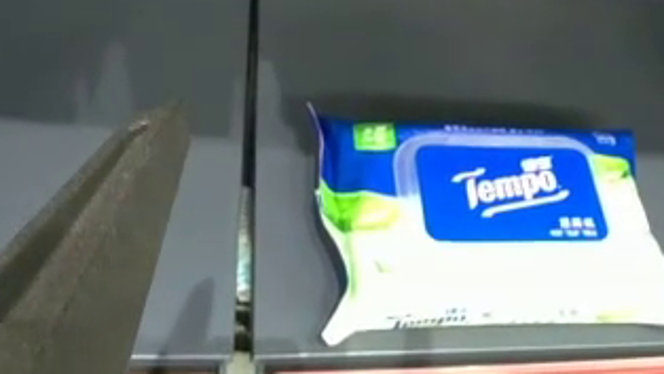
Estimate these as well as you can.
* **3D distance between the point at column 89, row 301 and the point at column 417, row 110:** 36.2 centimeters
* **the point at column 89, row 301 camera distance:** 9.0 centimeters
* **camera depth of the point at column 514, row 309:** 33.4 centimeters
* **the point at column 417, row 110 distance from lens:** 43.7 centimeters
